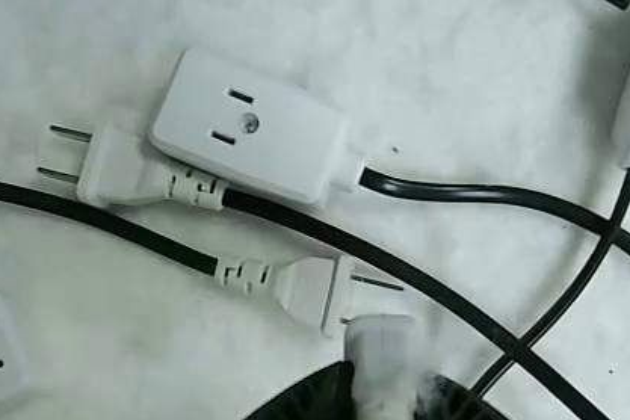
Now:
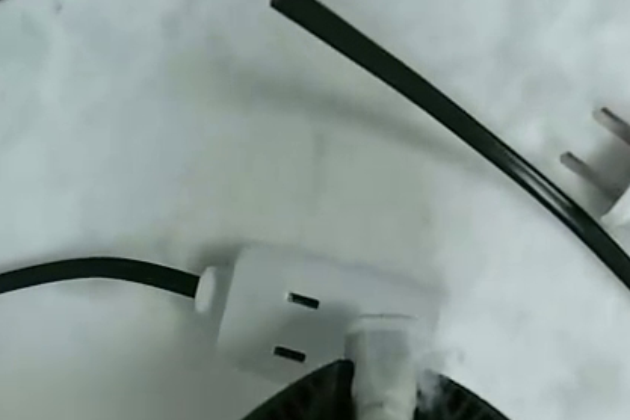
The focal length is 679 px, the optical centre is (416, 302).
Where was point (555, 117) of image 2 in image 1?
[37, 146]
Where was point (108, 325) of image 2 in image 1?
out of view
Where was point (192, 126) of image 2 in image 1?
out of view
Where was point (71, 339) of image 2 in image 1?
out of view
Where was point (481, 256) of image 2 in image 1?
[27, 269]
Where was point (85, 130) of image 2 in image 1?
out of view
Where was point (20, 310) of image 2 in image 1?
out of view
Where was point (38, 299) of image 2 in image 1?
out of view
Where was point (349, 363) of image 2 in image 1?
on the gripper
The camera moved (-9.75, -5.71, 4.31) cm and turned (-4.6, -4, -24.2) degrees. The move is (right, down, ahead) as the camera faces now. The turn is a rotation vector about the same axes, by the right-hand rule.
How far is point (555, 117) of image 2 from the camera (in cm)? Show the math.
In image 1: (37, 146)
Lens distortion: small
Without the rotation = (37, 146) rotated by (4.6, 4, 24.2) degrees = (192, -38)
Parallax in x = 192 - 555 = -363 px
Pixels from centre = 192 - 416 = -224 px
Depth = (focal length * move right - pixels from centre * move ahead) / parallax = (679 * (-9.75) - (-224) * 4.31) / (-363) = (-6620.25 - (-965.44)) / (-363) = -5654.81 / (-363) = 15.6 cm
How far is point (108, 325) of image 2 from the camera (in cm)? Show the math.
In image 1: out of view, so can't triangulate
Estimated depth ~ 16.6 cm
